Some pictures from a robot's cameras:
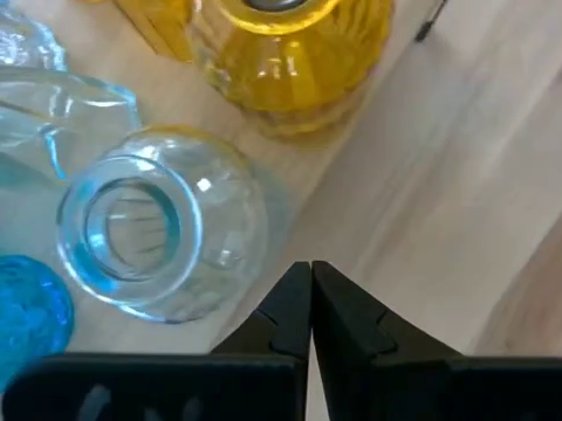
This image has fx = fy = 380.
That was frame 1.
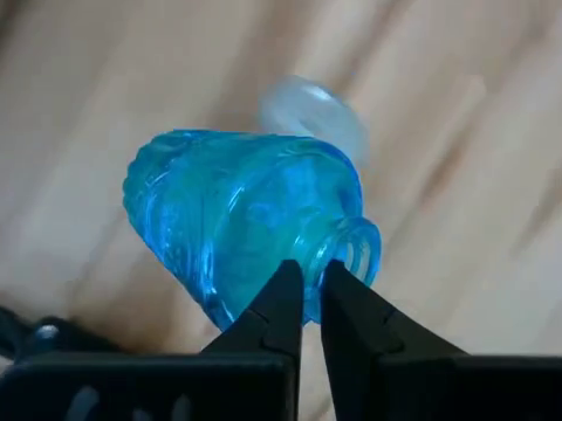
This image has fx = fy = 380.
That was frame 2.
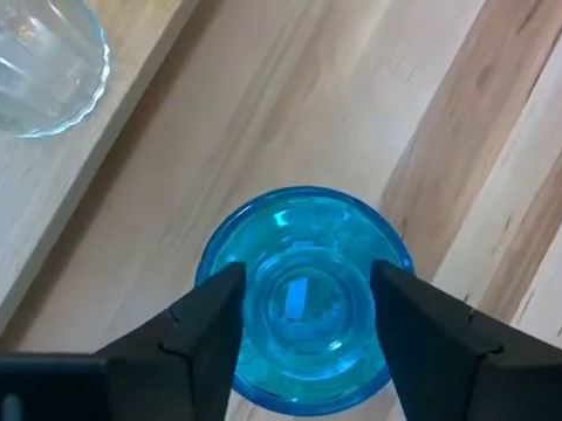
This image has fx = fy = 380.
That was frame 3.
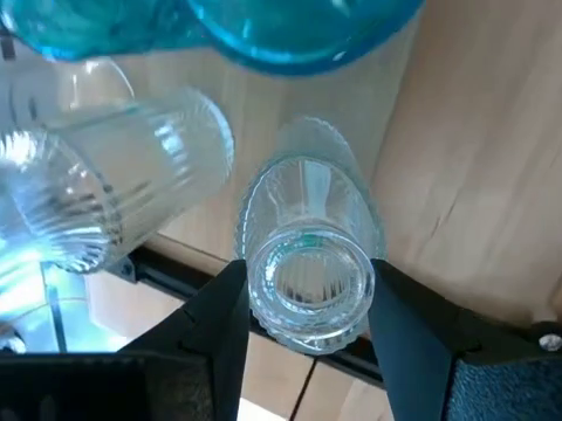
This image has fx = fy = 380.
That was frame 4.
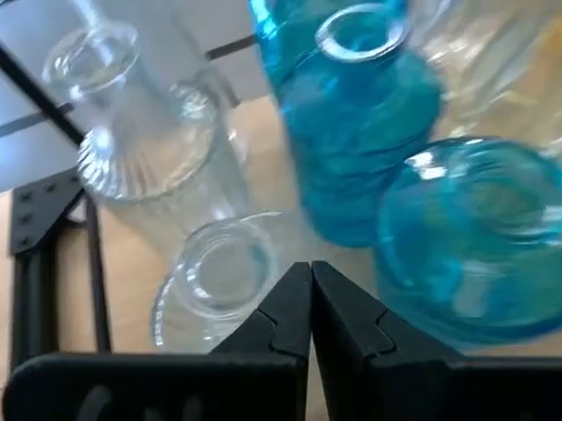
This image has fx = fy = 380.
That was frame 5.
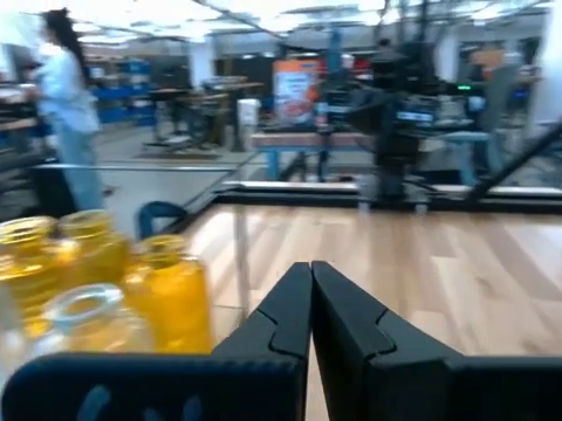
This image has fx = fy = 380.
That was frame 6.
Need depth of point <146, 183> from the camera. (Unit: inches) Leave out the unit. 176.9
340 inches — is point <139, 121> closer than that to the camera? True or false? True.
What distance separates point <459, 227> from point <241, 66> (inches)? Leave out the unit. 198.9
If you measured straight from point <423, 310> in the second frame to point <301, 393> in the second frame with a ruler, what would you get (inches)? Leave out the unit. 4.9
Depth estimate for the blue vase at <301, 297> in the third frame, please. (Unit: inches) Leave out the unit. 4.3
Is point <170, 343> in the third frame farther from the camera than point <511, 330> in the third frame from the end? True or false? False.
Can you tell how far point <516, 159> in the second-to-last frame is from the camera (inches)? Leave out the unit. 4.2
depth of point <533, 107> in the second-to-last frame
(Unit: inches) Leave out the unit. 8.9
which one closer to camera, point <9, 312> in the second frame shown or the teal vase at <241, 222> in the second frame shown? teal vase at <241, 222> in the second frame shown
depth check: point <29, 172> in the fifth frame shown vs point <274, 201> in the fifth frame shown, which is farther point <29, 172> in the fifth frame shown
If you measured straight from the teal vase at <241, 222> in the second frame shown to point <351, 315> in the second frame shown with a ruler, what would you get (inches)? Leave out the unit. 2.2
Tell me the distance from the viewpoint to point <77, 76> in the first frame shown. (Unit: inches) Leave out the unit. 7.5
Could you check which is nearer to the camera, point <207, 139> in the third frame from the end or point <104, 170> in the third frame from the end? point <104, 170> in the third frame from the end
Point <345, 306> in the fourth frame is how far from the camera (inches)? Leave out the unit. 4.1
